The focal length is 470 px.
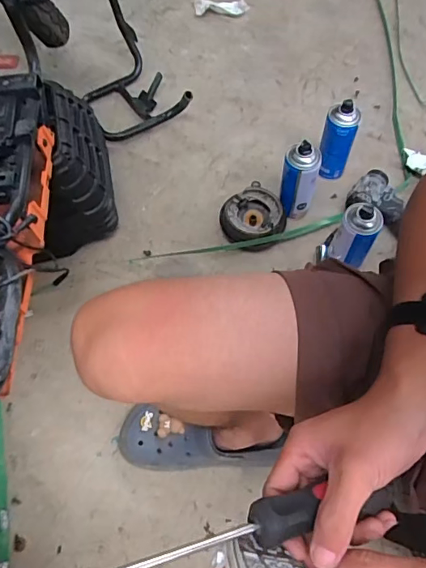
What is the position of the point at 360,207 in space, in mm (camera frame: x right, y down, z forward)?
(242, -126, 753)

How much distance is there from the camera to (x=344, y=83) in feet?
3.681

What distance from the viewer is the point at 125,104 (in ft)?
3.614

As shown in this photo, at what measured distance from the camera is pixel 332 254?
869 millimetres

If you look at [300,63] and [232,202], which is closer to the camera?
[232,202]

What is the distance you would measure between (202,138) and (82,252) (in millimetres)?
373

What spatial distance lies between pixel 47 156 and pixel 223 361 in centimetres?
51.2

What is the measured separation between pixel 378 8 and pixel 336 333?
124.8 centimetres

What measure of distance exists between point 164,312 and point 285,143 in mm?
782

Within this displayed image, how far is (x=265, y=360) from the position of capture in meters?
0.380

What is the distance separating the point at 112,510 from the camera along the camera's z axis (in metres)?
0.718

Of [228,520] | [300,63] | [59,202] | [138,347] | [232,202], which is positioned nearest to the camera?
[138,347]

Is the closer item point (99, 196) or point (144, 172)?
point (99, 196)

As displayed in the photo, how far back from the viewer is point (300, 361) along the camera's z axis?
0.390 metres

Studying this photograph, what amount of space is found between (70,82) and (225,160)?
46.9cm

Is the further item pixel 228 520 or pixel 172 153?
pixel 172 153

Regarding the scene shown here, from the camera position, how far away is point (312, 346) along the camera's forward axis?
0.387 meters

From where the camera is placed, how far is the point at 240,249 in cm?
90.0

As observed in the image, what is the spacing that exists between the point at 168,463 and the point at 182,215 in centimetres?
47.5

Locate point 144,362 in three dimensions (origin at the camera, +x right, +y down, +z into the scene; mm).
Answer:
(-50, 57, 354)

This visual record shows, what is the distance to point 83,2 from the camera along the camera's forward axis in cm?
131.3

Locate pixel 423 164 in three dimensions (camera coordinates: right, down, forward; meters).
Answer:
(0.457, -0.260, 0.992)

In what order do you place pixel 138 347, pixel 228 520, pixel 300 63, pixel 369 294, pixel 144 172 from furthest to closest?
pixel 300 63, pixel 144 172, pixel 228 520, pixel 369 294, pixel 138 347
